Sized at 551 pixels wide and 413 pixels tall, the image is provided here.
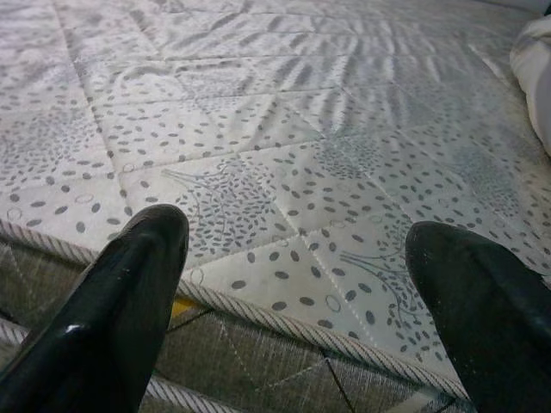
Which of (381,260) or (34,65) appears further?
(34,65)

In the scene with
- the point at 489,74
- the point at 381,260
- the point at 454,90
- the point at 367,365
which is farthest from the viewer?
the point at 489,74

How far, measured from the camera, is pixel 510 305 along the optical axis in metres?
0.061

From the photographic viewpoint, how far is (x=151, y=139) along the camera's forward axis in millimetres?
304

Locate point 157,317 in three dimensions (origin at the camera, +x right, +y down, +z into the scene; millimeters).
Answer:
(-28, 25, 79)

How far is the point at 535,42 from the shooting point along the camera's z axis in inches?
20.99

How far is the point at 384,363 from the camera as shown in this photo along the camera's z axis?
0.640ft

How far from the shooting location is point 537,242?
0.301 meters

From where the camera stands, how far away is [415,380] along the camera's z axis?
19.4 cm

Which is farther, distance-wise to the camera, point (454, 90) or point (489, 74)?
point (489, 74)

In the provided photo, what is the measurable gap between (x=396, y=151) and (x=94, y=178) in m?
0.283

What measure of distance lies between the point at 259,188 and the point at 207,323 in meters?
0.117

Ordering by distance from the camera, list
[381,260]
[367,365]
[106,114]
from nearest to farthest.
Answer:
[367,365]
[381,260]
[106,114]

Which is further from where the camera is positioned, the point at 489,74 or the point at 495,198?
the point at 489,74

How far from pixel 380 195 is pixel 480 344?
242mm

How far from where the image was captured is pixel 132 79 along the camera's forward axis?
1.225ft

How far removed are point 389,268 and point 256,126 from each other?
190 millimetres

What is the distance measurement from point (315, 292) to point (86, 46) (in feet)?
1.322

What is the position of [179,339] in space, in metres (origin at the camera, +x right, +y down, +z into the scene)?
(-0.061, 0.080, 0.208)

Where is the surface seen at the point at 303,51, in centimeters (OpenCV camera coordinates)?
(3.4, -23.5, 52.8)

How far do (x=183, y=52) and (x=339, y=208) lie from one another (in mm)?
311

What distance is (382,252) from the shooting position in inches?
10.07

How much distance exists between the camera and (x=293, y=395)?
0.671 feet
